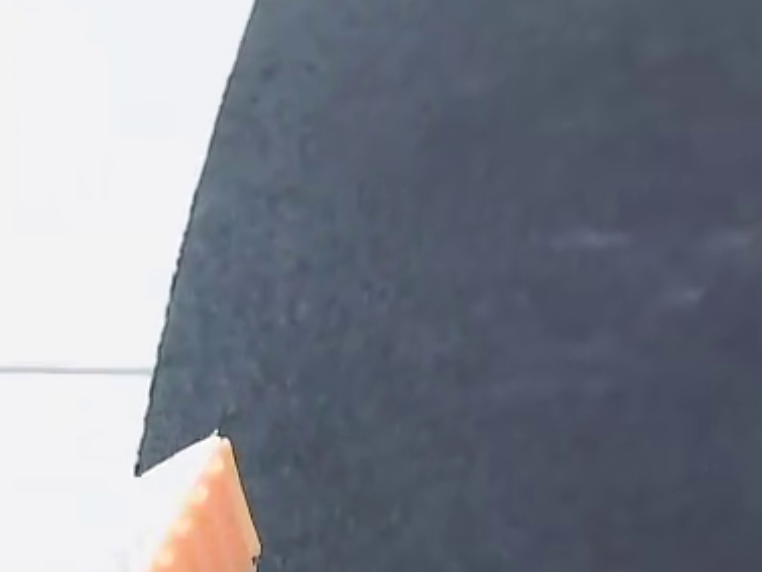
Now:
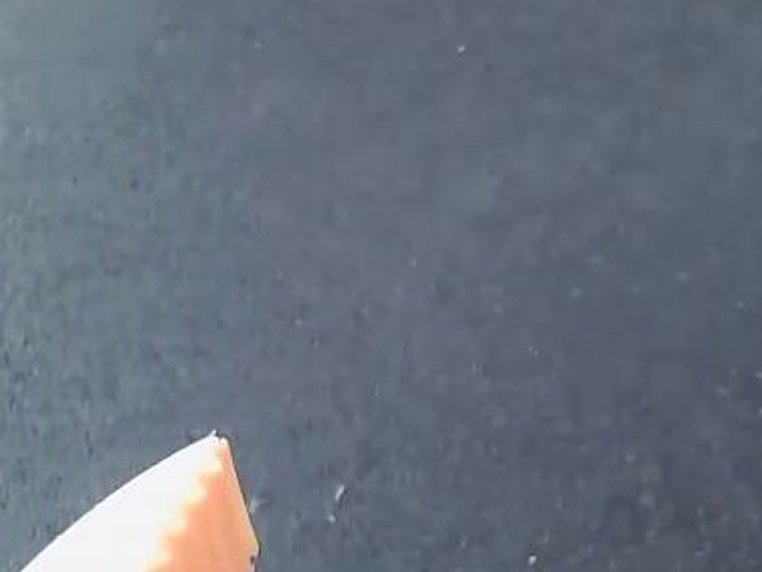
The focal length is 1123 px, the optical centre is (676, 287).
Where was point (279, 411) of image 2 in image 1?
out of view
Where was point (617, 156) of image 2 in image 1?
out of view
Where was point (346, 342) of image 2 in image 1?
out of view
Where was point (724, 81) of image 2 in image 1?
out of view
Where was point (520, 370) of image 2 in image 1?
out of view
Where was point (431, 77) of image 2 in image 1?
out of view
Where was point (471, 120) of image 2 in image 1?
out of view
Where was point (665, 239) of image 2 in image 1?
out of view
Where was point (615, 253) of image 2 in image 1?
out of view
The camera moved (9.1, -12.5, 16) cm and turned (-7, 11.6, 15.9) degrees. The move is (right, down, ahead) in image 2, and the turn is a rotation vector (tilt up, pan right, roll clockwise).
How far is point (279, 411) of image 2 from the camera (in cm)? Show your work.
In image 1: out of view, so can't triangulate
Depth by eye ≈ 29.7 cm
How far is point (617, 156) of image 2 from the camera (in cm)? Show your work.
In image 1: out of view, so can't triangulate
Depth by eye ≈ 34.0 cm
